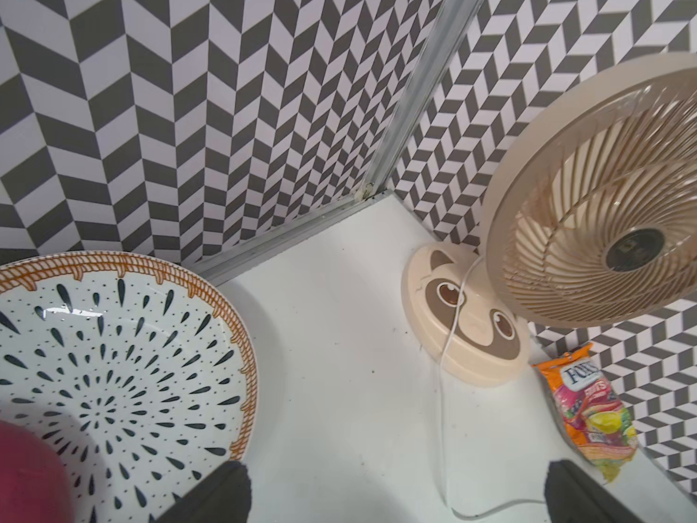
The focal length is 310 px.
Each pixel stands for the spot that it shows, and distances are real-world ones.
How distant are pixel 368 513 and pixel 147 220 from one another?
321mm

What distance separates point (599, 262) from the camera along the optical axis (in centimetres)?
30.2

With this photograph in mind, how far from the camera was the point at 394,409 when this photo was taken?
13.53 inches

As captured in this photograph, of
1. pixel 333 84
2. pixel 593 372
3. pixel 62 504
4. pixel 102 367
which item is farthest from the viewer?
pixel 593 372

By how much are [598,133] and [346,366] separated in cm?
30.5

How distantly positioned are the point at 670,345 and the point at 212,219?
0.609m

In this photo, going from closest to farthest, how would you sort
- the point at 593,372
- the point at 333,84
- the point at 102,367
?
the point at 102,367
the point at 333,84
the point at 593,372

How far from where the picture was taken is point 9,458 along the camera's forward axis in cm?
18.8

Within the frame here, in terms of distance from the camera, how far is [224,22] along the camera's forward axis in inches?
9.60

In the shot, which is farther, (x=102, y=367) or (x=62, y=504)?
(x=102, y=367)

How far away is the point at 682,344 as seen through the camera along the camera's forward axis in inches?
15.11

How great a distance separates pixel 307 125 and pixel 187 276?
0.207m

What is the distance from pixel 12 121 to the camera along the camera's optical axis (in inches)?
7.92

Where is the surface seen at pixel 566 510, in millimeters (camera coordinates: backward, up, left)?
(-70, -57, -54)

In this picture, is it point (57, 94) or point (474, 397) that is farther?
point (474, 397)

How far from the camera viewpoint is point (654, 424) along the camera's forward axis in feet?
1.428

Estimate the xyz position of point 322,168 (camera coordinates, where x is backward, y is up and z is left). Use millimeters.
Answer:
(-457, 121, 34)

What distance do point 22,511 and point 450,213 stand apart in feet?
1.772

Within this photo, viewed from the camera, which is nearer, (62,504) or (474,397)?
(62,504)

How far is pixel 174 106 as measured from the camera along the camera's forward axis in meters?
0.259

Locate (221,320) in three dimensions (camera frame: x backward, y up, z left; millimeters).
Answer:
(-277, -48, 108)

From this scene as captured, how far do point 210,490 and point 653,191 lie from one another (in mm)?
360

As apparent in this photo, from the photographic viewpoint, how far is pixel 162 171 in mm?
287
